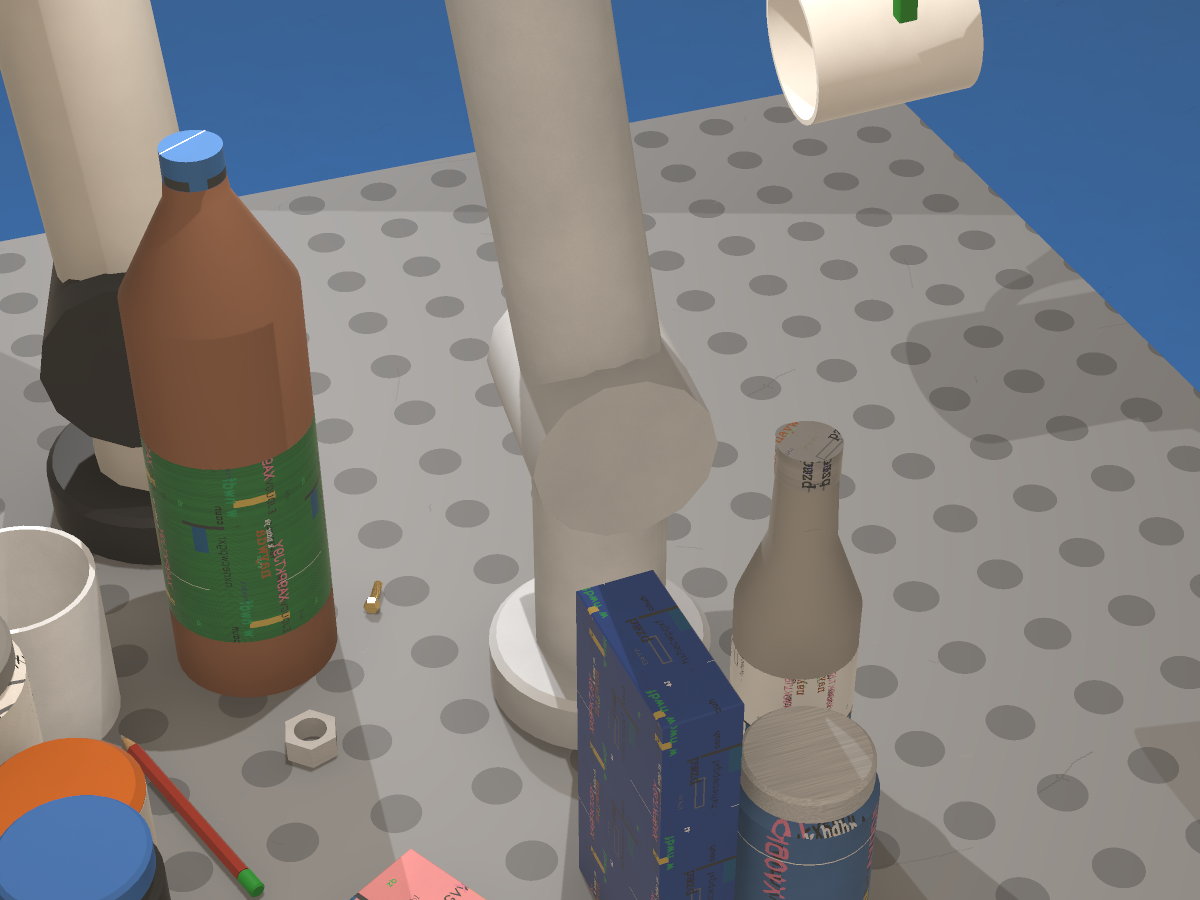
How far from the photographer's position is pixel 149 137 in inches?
43.59

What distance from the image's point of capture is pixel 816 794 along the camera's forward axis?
0.918 metres

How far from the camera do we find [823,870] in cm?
93.8

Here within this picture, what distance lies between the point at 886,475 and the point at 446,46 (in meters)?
2.335

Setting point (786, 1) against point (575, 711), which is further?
point (786, 1)

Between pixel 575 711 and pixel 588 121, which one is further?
pixel 575 711

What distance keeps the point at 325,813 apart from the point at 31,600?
0.204 m

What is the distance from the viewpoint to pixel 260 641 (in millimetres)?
1124

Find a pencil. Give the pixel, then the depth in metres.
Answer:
[195, 819], 1.067 metres

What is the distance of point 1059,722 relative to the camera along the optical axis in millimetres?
1131

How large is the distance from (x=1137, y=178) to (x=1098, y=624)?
82.30 inches

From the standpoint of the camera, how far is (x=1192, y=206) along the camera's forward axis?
3093mm

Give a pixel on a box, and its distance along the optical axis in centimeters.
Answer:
(653, 749), 89.1 centimeters

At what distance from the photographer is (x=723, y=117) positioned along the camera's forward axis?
164.8cm

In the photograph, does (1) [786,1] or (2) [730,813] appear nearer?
(2) [730,813]

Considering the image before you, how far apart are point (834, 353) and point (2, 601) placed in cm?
55.6

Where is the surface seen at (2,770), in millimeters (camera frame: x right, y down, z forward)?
(-266, 143, 954)

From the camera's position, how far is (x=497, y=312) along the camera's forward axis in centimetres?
143.7

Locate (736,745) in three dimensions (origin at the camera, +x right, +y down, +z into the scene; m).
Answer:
(0.057, 0.124, 0.898)
